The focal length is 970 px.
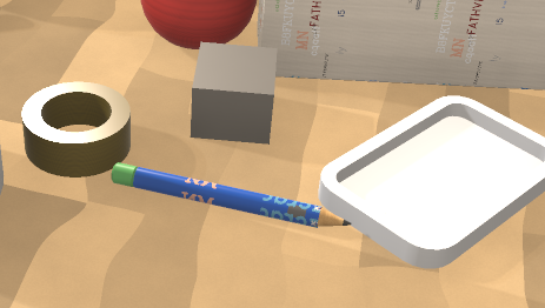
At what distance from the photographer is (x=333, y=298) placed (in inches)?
15.14

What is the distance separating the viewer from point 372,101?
0.50 meters

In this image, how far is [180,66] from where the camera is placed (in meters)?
0.51

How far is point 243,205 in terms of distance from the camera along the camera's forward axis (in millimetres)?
416

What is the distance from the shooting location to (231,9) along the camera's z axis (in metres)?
0.49

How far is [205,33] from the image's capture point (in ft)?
1.63
